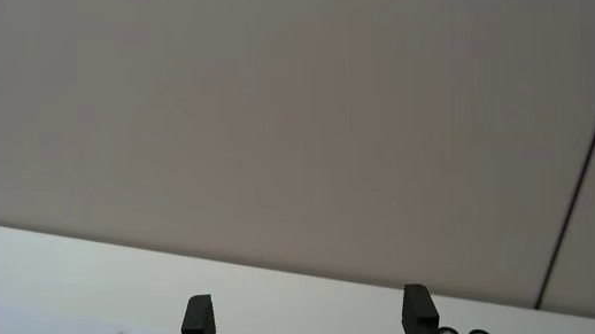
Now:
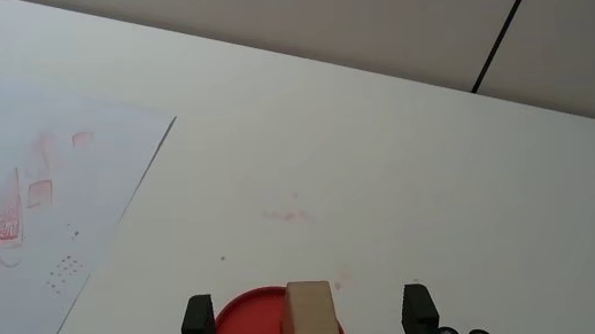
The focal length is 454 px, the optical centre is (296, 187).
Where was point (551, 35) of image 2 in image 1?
out of view
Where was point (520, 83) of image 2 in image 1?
[581, 300]
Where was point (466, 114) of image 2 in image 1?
out of view
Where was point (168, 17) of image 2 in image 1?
[255, 258]
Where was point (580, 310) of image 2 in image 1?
out of view
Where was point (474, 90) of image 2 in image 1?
[537, 306]
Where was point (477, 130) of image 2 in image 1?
out of view
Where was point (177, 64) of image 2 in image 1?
[266, 304]
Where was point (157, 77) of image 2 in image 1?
[251, 318]
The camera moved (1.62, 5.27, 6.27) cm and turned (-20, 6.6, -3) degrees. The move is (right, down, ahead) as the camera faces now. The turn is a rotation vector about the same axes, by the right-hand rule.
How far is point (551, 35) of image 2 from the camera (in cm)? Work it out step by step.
Match in image 1: out of view, so can't triangulate
Estimated depth ≈ 34.7 cm
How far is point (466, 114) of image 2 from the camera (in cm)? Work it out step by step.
Match in image 1: out of view, so can't triangulate
Estimated depth ≈ 36.4 cm
